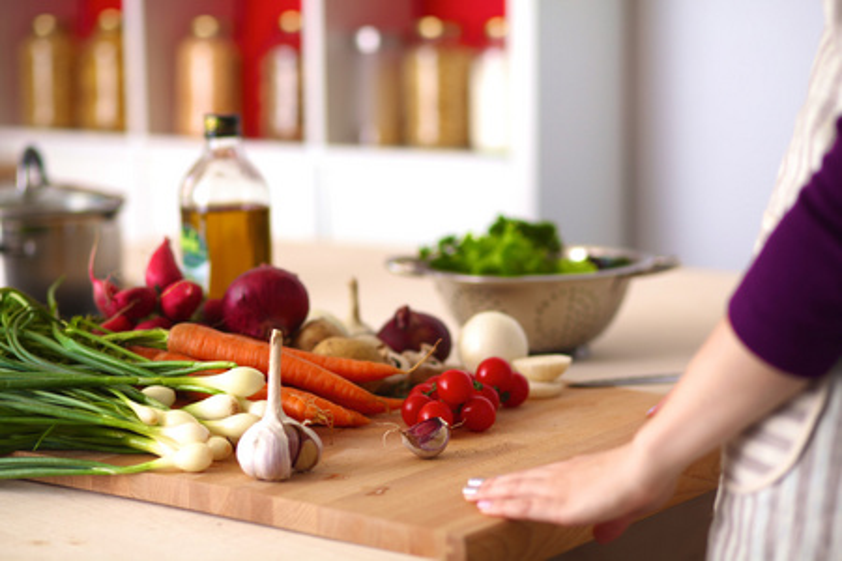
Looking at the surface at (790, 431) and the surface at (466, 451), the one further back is the surface at (466, 451).
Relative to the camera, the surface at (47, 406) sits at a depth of 1.2 metres.
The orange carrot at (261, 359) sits 1.3 metres from the camera.
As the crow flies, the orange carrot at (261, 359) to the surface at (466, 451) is 0.2 metres.
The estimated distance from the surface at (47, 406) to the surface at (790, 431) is 0.5 metres.
